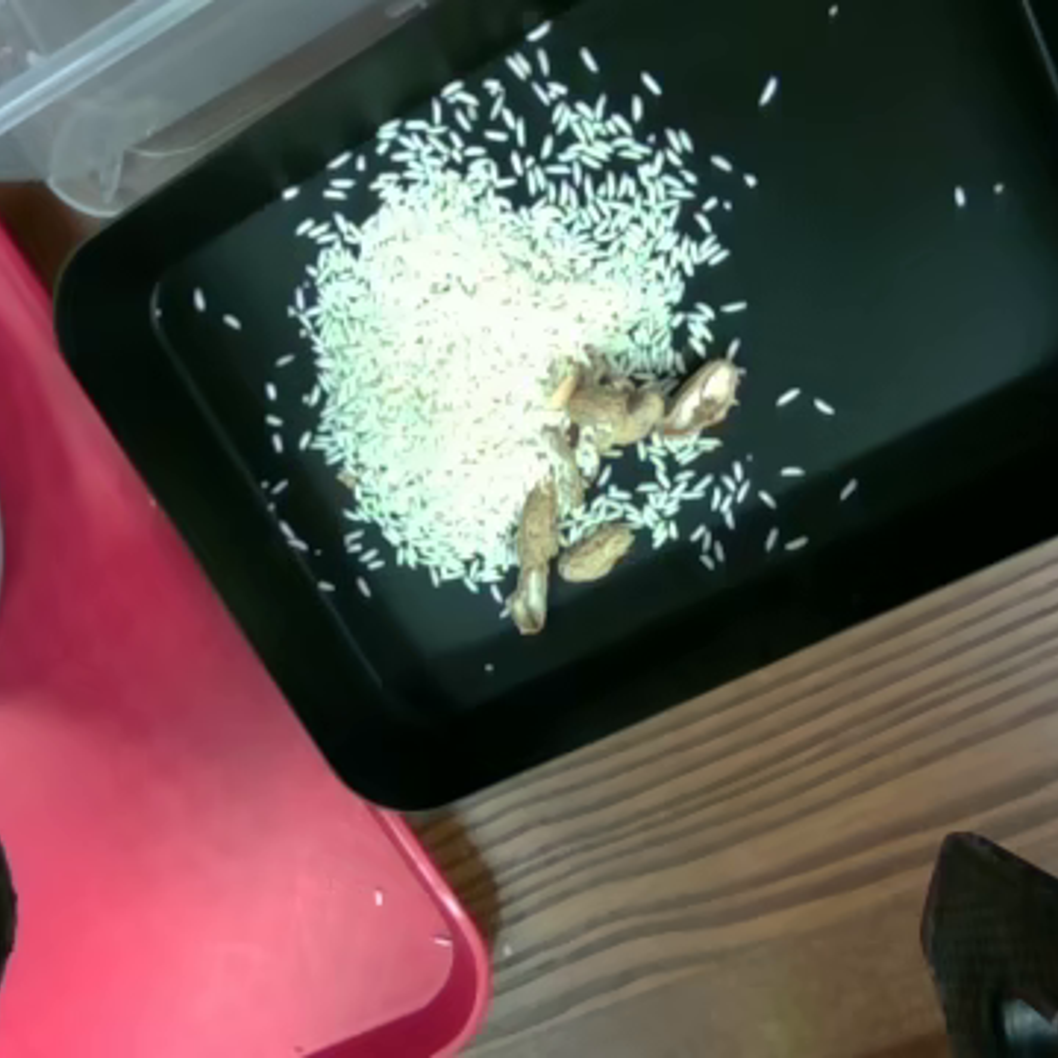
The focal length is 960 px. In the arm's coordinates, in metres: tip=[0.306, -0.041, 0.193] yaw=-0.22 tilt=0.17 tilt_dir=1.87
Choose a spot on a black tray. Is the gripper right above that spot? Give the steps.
Black tray: pixel (1041, 333)
Where the gripper would land: (528, 463)
Offset right in the image: about 0.141 m
Offset up in the image: about 0.041 m
Image right, in the arm's axes = (cos(yaw), sin(yaw)) = (cos(-0.22), sin(-0.22)) = (0.976, -0.218)
Image up, in the arm's axes = (-sin(yaw), cos(yaw)) = (0.218, 0.976)
Move = offset right * image right + offset up * image up = 0.141 * (0.976, -0.218) + 0.041 * (0.218, 0.976) = (0.147, 0.009) m
Goal = tip + move = (0.306, -0.041) + (0.147, 0.009) = (0.453, -0.032) m
Length of the move = sqrt(0.147^2 + 0.009^2) = 0.147 m
Lined up (within 0.02 m)? 0.147 >= 0.02, so no
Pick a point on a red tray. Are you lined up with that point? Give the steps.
Red tray: pixel (245, 927)
Where the gripper would land: (528, 463)
Offset right in the image: about -0.102 m
Offset up in the image: about -0.183 m
Image right, in the arm's axes = (cos(yaw), sin(yaw)) = (cos(-0.22), sin(-0.22)) = (0.976, -0.218)
Image up, in the arm's axes = (-sin(yaw), cos(yaw)) = (0.218, 0.976)
Move = offset right * image right + offset up * image up = -0.102 * (0.976, -0.218) + (-0.183) * (0.218, 0.976) = (-0.139, -0.156) m
Goal = tip + move = (0.306, -0.041) + (-0.139, -0.156) = (0.167, -0.197) m
Length of the move = sqrt((-0.139)^2 + (-0.156)^2) = 0.209 m
Lined up (within 0.02 m)? 0.209 >= 0.02, so no
